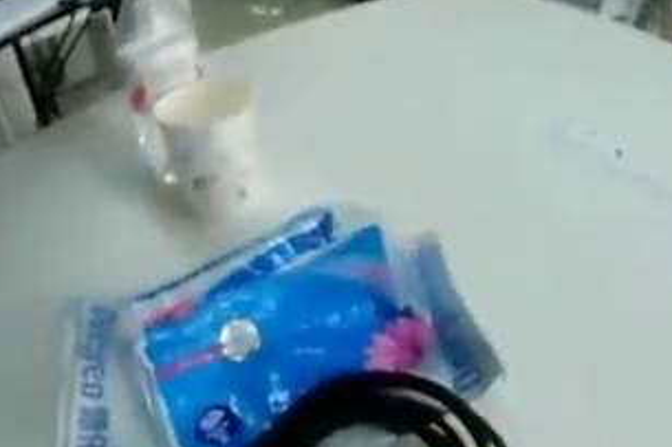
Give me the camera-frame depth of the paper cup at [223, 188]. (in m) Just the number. 0.294
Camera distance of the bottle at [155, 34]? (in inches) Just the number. 10.8
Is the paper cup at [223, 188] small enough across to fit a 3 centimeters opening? No
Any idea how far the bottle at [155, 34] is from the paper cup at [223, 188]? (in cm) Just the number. 11.8
